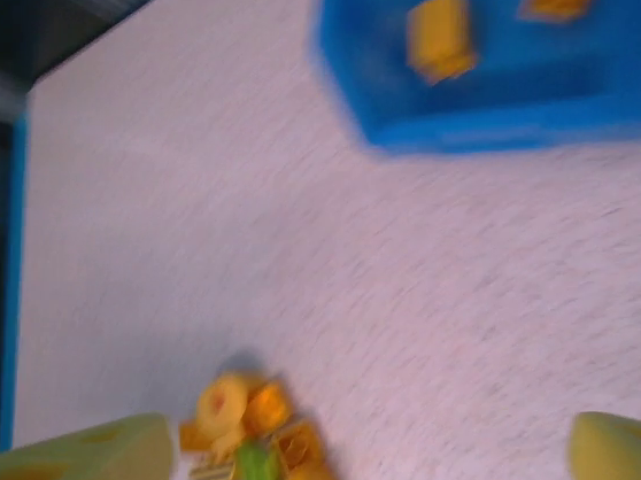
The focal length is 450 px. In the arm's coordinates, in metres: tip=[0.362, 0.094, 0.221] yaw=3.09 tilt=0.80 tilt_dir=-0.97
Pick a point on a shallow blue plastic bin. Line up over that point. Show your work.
Shallow blue plastic bin: at (616, 74)
Where the gripper would land: (555, 365)
Error right in the picture: about 0.048 m
Error up in the picture: about 0.136 m
Picture right, in the arm's axes = (cos(yaw), sin(yaw)) = (cos(3.09), sin(3.09)) = (-0.999, 0.052)
Picture up, in the arm's axes = (-sin(yaw), cos(yaw)) = (-0.052, -0.999)
Move = error right * picture right + error up * picture up = 0.048 * (-0.999, 0.052) + 0.136 * (-0.052, -0.999) = (-0.055, -0.133) m
Goal = tip + move = (0.362, 0.094) + (-0.055, -0.133) = (0.307, -0.039) m
Length of the move = sqrt((-0.055)^2 + (-0.133)^2) = 0.144 m
Already lined up (within 0.02 m)? 0.144 >= 0.02, so no
